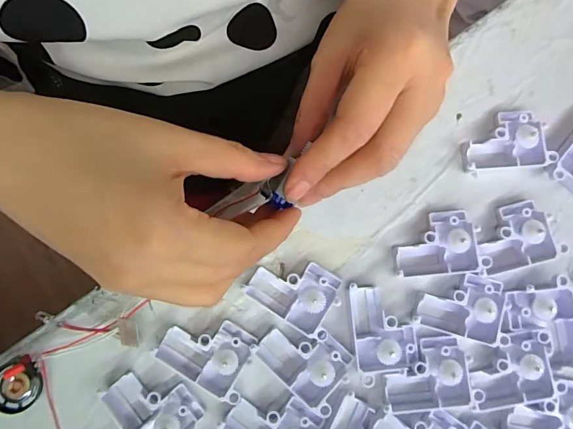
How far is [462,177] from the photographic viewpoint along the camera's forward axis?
0.248 m

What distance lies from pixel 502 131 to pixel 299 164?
0.132 meters

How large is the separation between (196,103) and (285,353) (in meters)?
0.237

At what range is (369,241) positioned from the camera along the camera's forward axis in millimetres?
239

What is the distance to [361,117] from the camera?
0.176 m

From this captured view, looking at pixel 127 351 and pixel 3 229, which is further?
pixel 3 229

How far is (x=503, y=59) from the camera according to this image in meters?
0.258

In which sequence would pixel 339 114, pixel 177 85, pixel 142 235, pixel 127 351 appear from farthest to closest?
pixel 177 85, pixel 127 351, pixel 339 114, pixel 142 235

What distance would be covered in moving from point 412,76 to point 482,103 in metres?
0.102

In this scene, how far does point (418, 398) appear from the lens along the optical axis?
23.0 cm

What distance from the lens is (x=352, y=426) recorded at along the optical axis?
22.5 centimetres

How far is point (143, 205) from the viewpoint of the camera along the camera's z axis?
0.470ft

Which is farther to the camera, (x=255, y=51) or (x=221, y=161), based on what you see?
(x=255, y=51)

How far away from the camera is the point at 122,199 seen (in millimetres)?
143

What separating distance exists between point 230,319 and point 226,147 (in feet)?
0.329

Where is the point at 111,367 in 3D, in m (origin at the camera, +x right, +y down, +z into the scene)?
(-0.097, 0.085, 0.220)

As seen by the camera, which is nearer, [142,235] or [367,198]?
[142,235]

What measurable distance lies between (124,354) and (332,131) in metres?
0.164

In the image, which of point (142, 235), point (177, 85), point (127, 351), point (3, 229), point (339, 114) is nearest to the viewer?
point (142, 235)

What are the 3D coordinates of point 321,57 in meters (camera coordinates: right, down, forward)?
(0.018, -0.082, 0.209)

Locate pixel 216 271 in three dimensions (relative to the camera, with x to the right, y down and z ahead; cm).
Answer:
(-3.1, 2.4, 17.3)

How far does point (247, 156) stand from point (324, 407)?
5.46 inches

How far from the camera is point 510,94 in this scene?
0.256 metres
